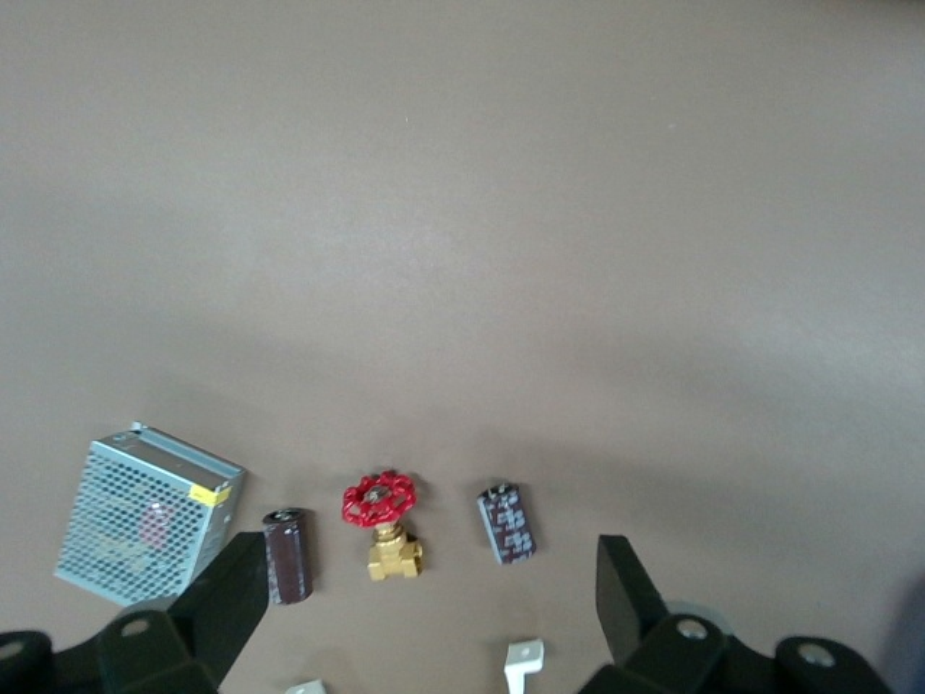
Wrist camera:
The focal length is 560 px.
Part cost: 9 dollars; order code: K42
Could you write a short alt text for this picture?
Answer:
Assorted hardware parts lie on a plain surface near a robot's black gripper.
The red handwheel @ (385,515): still ahead of the fingertips after they advance 0.1 meters in the direction they face? (Y/N)
Answer:
Y
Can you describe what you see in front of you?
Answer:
I see a plain greyish-beige surface with a perforated metal box, two dark cylinders, a brass valve with a red wheel, and some small white pieces near my black gripper fingers.
Is the perforated metal box @ (145,516) beyond where the jaws end up after a 0.09 meters advance along their pointing direction? (Y/N)
Answer:
Y
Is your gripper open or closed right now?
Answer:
It is open.
how much further does the gripper need to advance to be level with the dark cylindrical capacitor @ (288,554)
Answer:
about 0.227 meters
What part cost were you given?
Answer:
The part cost is 9 dollars.
